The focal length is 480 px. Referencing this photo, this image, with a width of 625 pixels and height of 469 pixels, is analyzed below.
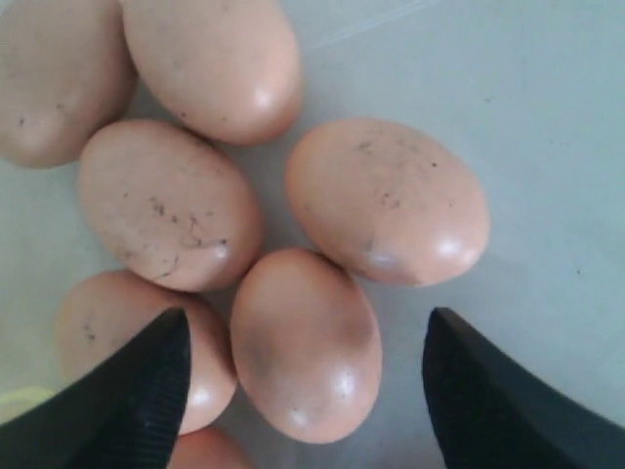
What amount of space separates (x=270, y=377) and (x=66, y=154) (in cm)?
8.7

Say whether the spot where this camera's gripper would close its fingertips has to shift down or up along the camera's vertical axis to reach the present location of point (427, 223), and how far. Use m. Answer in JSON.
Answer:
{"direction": "up", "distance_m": 0.030}

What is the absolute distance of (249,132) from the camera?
0.133m

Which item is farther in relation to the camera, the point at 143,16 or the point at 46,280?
the point at 46,280

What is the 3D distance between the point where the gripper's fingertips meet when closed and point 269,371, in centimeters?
1.5

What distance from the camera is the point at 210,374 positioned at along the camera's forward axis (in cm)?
13.3

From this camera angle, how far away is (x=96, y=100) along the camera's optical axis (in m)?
0.134

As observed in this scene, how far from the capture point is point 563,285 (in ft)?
0.519

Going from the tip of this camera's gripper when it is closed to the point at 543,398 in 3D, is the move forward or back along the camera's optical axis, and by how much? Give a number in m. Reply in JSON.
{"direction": "back", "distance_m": 0.040}

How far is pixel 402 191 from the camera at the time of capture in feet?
0.388

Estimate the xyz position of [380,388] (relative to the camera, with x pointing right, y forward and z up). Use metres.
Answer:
(0.024, 0.168, -0.061)

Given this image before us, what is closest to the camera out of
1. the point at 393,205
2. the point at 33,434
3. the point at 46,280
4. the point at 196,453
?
the point at 33,434

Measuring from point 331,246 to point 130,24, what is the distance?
0.259 ft

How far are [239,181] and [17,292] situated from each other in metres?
0.103

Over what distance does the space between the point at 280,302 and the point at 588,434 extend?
79mm

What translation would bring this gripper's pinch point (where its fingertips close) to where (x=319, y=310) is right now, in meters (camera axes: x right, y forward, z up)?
(0.003, 0.004, 0.007)

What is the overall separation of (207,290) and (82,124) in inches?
2.31

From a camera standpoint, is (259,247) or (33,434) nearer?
(33,434)

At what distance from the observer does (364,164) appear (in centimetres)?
12.0

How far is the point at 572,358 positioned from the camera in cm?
16.0

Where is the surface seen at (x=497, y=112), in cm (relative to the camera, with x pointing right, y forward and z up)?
(6.0, 15.7, 3.3)

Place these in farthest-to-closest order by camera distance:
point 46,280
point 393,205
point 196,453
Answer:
point 46,280, point 196,453, point 393,205

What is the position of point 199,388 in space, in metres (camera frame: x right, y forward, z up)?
(-0.030, 0.133, -0.048)

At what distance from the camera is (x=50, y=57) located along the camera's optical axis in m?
0.127

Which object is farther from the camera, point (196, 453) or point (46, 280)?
point (46, 280)

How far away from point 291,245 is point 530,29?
0.341 feet

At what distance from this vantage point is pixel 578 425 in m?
0.072
